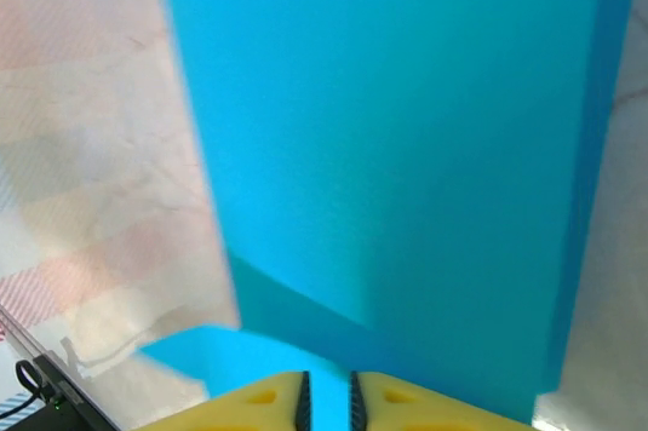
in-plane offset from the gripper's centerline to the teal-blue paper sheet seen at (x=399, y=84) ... right 1 centimetre, then up 6 centimetres
